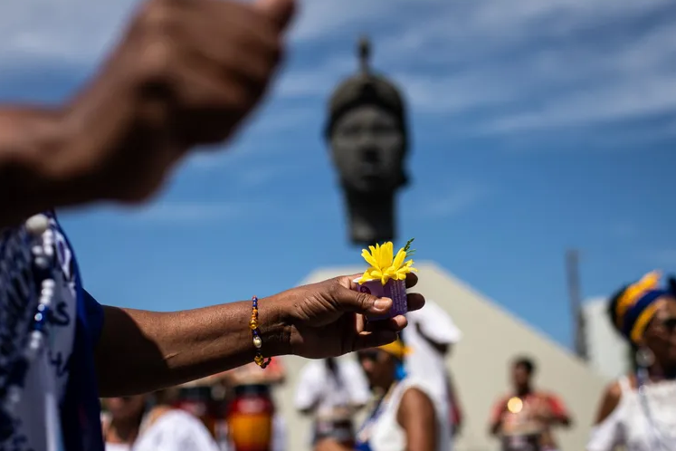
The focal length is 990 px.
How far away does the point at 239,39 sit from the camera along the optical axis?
3.85 ft

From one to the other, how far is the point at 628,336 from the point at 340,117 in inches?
290

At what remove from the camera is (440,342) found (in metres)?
7.29

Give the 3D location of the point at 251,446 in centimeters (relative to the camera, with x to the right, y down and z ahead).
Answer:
(-80, 202, 903)

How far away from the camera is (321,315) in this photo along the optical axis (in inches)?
86.8

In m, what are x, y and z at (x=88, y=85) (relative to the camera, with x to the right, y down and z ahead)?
(-0.29, -0.16, 1.14)

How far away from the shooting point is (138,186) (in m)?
1.13

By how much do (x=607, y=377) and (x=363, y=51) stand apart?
1176 centimetres

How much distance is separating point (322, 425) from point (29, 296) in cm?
666

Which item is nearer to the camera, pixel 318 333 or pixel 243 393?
pixel 318 333

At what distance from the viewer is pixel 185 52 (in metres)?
1.12

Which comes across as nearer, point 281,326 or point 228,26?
point 228,26

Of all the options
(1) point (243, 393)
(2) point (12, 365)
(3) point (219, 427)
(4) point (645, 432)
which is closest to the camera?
(2) point (12, 365)

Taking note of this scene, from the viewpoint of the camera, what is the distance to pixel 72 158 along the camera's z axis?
1.11 m

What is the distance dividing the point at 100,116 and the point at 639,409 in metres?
4.98

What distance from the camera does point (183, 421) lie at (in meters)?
6.84

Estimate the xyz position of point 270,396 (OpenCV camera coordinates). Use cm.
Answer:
(-64, 161, 928)

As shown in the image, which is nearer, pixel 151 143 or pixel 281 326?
pixel 151 143

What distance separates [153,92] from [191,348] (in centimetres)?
118

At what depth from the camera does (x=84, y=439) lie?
65.1 inches

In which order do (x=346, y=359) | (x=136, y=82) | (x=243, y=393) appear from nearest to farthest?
(x=136, y=82) < (x=243, y=393) < (x=346, y=359)

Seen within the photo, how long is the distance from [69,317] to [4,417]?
0.28 m

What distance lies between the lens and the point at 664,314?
5489 millimetres
